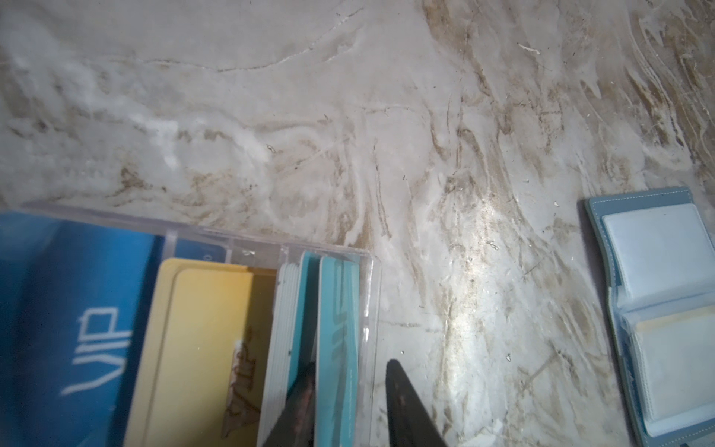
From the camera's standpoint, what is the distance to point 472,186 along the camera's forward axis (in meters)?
0.164

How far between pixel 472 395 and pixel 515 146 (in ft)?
0.504

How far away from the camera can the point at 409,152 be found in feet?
0.519

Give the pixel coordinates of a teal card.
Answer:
(336,329)

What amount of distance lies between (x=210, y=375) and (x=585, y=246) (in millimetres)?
230

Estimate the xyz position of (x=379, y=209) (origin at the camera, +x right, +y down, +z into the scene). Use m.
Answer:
(0.016, -0.014, 0.150)

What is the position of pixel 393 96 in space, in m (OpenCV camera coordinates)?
(0.026, -0.083, 0.161)

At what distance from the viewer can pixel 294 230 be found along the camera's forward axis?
139mm

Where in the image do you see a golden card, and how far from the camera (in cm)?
[201,348], 7.6 cm

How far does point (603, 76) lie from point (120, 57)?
1.072 ft

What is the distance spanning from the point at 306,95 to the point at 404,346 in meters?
0.149

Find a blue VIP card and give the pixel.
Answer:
(58,309)

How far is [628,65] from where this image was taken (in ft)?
0.673

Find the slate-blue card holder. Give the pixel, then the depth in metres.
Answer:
[596,216], 0.172 metres

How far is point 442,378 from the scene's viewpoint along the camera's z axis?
0.144m

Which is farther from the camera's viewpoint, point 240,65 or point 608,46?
point 608,46

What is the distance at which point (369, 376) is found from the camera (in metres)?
0.136

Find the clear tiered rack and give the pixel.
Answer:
(369, 302)

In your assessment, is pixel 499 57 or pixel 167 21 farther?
pixel 499 57

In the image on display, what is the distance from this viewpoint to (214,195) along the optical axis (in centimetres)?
13.3

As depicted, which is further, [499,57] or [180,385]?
[499,57]

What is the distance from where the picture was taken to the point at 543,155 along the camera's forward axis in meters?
0.178
